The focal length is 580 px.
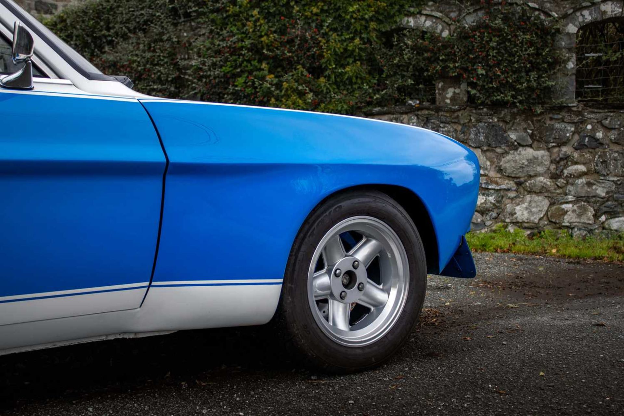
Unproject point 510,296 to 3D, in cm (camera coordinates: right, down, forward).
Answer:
(145, 65, 425)

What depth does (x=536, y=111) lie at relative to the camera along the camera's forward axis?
703 centimetres

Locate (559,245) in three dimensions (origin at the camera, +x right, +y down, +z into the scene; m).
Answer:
(2.82, 0.42, 6.61)

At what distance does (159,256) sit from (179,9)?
7.27 m

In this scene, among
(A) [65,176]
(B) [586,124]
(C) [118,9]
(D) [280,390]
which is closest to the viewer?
(A) [65,176]

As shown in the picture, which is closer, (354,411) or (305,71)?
(354,411)

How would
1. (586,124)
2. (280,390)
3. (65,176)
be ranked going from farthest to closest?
(586,124) > (280,390) > (65,176)

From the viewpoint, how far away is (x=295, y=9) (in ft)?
24.7

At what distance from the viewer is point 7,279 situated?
1.73 metres

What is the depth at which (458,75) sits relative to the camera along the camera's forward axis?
7.38 metres

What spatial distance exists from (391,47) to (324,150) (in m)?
6.01

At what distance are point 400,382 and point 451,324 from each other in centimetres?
110

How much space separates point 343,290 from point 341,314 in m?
0.10

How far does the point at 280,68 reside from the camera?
772 centimetres

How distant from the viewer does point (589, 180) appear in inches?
275

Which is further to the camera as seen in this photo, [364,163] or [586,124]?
[586,124]

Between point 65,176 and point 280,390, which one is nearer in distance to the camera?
point 65,176

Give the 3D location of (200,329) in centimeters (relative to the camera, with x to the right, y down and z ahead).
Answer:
(-58, 63, 303)

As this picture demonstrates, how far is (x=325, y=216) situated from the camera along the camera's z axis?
2.27 metres

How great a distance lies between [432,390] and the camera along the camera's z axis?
86.1 inches

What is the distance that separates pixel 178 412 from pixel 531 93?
249 inches

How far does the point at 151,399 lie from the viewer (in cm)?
208

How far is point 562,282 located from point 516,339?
2233 mm
